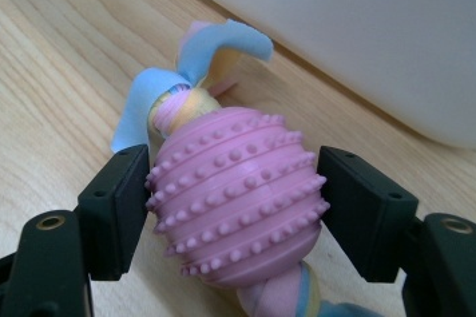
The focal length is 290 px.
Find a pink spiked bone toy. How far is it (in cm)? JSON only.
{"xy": [238, 205], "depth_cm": 7.1}
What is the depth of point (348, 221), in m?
0.081
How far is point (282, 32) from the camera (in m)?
0.137
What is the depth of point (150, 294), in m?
0.114
